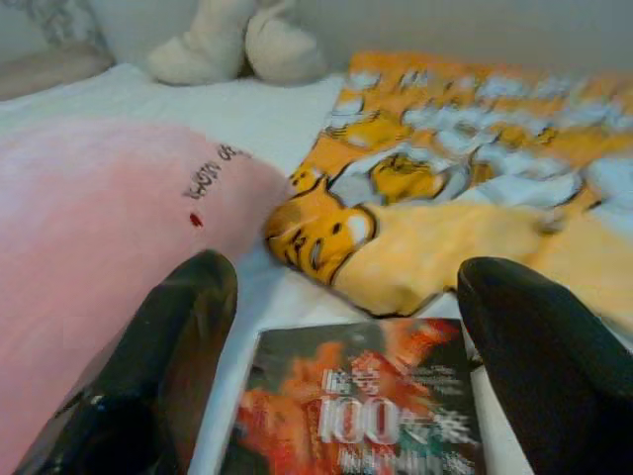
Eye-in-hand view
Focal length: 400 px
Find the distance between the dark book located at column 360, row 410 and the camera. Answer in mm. ~220 millimeters
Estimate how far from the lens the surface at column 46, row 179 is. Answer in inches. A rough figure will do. ~9 inches
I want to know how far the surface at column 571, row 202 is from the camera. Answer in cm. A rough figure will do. ~43 centimeters
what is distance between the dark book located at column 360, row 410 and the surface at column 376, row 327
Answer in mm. ~56 millimeters
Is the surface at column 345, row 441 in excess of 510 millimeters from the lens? no
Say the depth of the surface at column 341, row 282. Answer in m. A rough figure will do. ~0.31 meters
